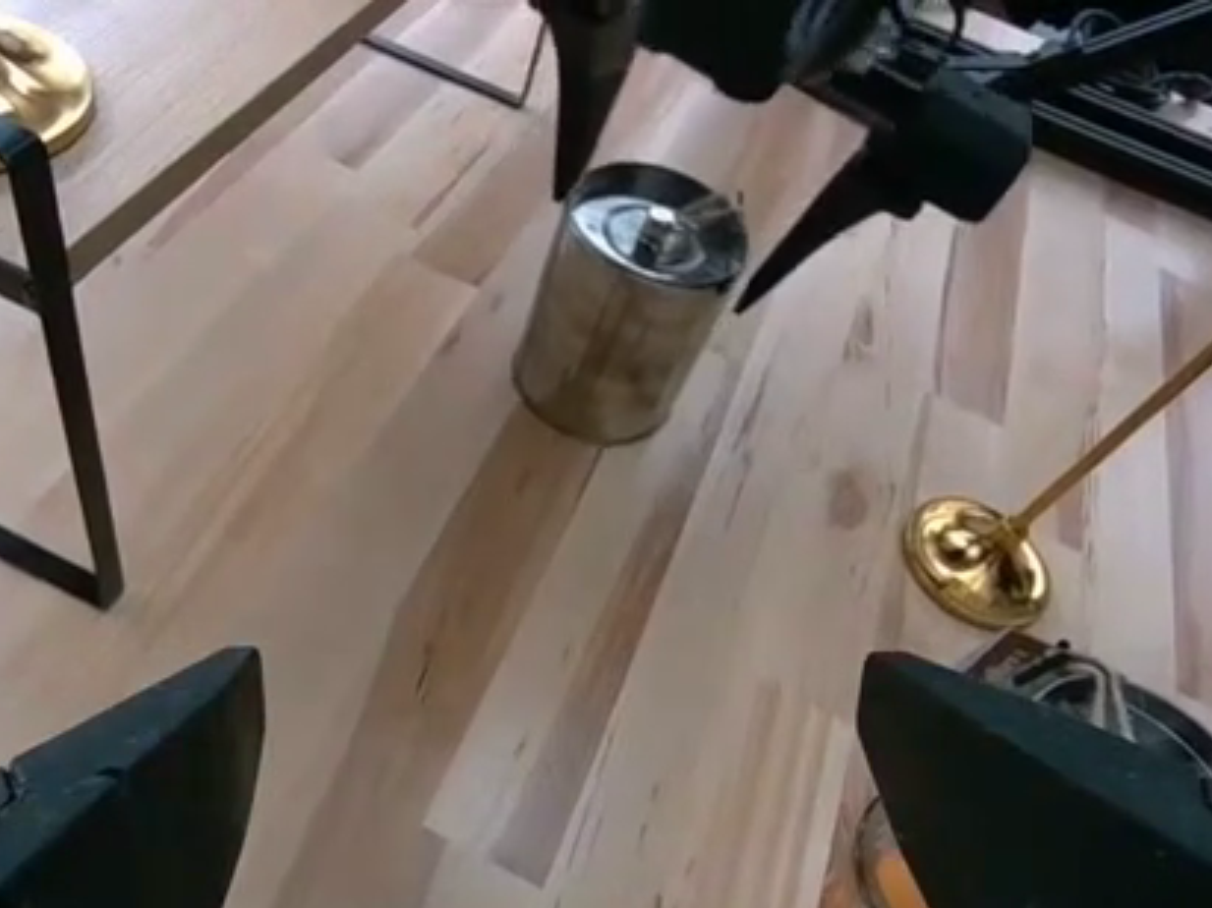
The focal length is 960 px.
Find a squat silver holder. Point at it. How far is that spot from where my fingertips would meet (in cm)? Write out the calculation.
Where the fingertips would meet: pixel (561, 704), depth ≈ 11.0 cm
Squat silver holder: pixel (629, 311), depth ≈ 37.0 cm
Ahead = object depth − fingertip depth = 37.0 − 11.0 = 26.0 cm
Right of the fingertips ≈ 5.1 cm
Down from the fingertips ≈ -10.7 cm
Straight-line distance = √(ahead² + right² + down²) = √(26.0² + 5.1² + (-10.7)²) = 28.6 cm
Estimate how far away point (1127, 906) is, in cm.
6.7
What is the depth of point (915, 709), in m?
0.09
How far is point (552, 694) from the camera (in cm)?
35.2
